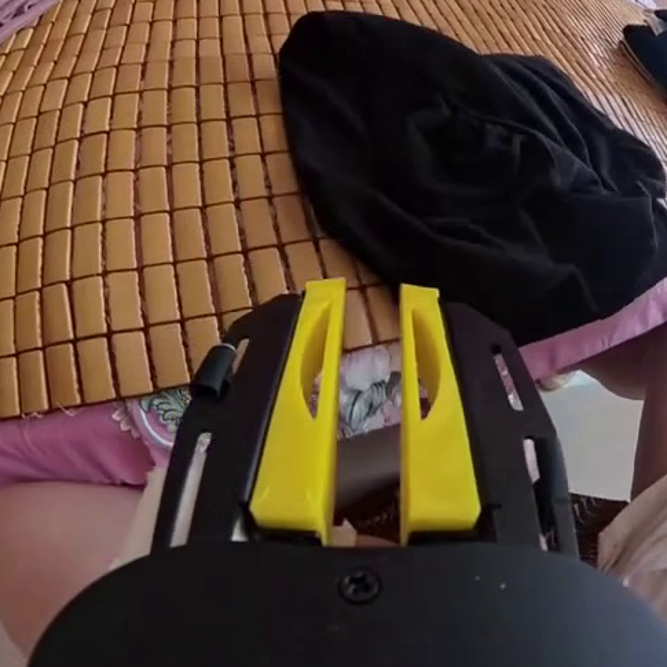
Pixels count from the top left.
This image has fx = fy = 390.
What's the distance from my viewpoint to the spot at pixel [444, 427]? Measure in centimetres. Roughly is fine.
8 cm.

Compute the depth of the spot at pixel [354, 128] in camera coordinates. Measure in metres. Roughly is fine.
Its depth is about 0.31 m.

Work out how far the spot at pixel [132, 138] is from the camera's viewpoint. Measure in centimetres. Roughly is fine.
The depth is 28 cm.

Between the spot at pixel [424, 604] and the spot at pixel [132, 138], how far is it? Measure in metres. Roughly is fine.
I get 0.36 m.

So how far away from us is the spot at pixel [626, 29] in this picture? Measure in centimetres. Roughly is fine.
Around 51 cm.

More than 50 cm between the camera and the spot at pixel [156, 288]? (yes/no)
No

